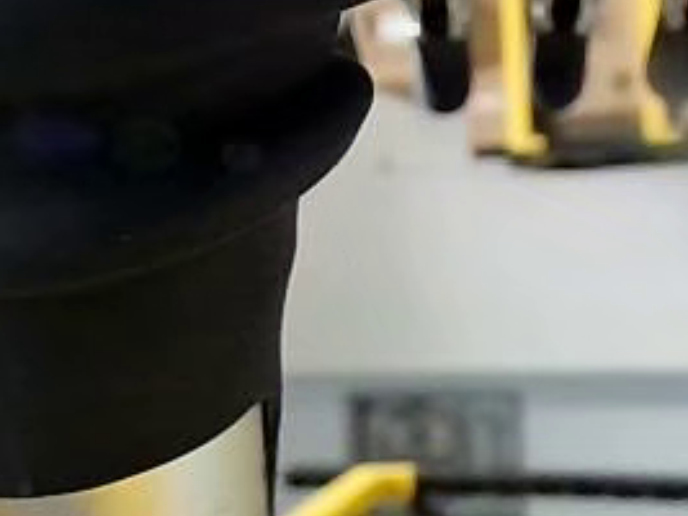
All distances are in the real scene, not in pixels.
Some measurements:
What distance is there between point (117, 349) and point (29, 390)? 7 millimetres.
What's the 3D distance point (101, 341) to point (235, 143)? 20 millimetres.
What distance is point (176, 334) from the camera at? 70 millimetres.
